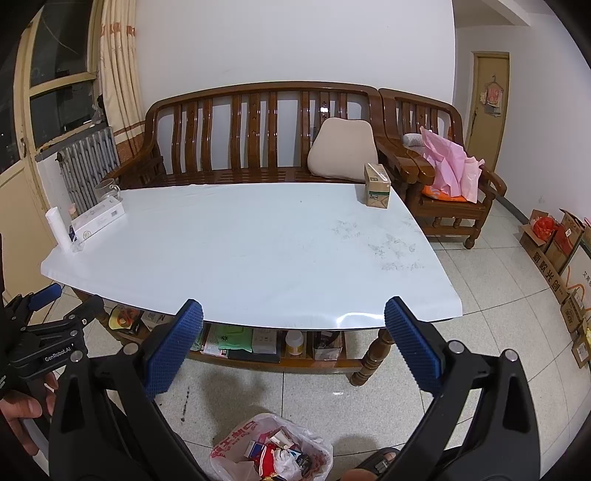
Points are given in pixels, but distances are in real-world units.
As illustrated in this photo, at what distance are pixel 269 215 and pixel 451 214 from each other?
106.8 centimetres

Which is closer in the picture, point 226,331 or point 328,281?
point 328,281

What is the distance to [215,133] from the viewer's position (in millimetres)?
1430

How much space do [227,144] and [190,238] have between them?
1.226 meters

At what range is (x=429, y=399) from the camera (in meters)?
0.556

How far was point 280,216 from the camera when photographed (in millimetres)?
534

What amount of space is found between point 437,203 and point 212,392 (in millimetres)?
1308

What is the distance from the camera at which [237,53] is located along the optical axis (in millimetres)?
1113

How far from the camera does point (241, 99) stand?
131.0 centimetres

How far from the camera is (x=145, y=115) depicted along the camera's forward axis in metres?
1.240

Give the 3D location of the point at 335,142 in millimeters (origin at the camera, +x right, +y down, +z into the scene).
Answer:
(231, -550, 1229)

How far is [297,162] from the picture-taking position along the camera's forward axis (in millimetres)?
1537

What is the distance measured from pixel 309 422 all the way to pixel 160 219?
0.755m

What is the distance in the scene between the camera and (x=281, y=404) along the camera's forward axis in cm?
60.2

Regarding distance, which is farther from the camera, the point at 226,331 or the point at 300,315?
the point at 226,331

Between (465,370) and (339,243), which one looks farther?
(339,243)

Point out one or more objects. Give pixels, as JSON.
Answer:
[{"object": "trash bag", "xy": [273, 450]}]

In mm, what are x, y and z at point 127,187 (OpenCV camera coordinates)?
(-1077, -321, 1141)
